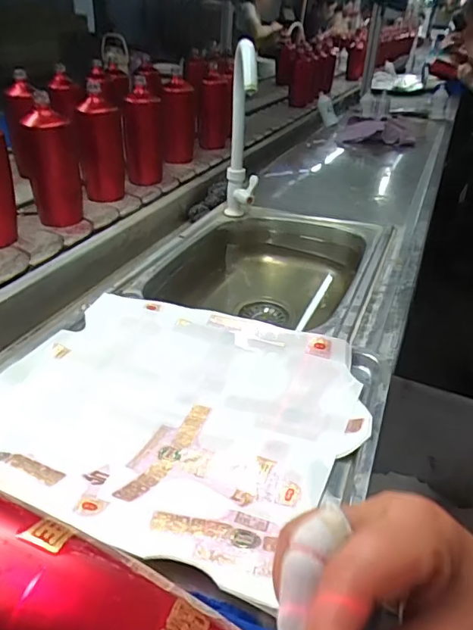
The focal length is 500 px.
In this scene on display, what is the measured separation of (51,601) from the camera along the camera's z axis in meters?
0.22

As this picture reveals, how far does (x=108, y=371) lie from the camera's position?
555 millimetres

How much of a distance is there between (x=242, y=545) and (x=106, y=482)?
127 mm

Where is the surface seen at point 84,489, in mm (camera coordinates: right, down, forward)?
(-120, 138, 396)

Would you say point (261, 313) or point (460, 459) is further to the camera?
point (460, 459)

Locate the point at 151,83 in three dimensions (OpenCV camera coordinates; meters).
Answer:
(-0.228, -0.624, 1.350)

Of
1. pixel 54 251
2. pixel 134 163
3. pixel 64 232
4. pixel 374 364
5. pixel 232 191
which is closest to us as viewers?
pixel 374 364

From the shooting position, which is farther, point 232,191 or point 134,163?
point 134,163

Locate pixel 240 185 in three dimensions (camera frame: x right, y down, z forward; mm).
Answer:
(8, -258, 1003)

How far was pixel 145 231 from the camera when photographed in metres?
0.94

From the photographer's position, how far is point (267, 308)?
817mm

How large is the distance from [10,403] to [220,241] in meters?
0.61

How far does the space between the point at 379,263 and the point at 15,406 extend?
0.57 metres

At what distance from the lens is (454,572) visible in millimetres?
196

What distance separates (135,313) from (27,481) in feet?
0.93

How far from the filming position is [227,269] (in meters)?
1.03

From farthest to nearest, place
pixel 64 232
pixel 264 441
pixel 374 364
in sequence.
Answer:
pixel 64 232 → pixel 374 364 → pixel 264 441

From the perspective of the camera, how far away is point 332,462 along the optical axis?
0.43 meters

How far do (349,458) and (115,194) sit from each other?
76.2 cm

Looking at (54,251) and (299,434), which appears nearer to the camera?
(299,434)

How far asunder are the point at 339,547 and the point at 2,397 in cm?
39.6

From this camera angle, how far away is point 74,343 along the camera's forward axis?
59.6 centimetres

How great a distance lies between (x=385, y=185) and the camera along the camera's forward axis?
48.57 inches
